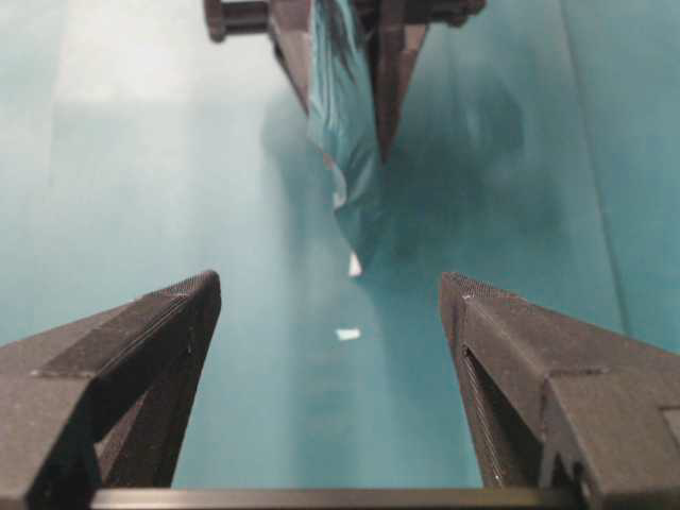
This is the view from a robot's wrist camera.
When point 326,279 and point 587,358 are compared by distance to the camera, the closer is point 587,358.
Checking point 543,113 against point 555,332, the farther from the camera turns out to be point 543,113.
The distance between the lens and point 645,242 is 41 centimetres.
distance from point 587,358 to point 326,279 is roughly 31 centimetres
From where the picture was taken, point 85,296 is about 40 centimetres away.
From the lens, point 369,443 is about 37 centimetres away.
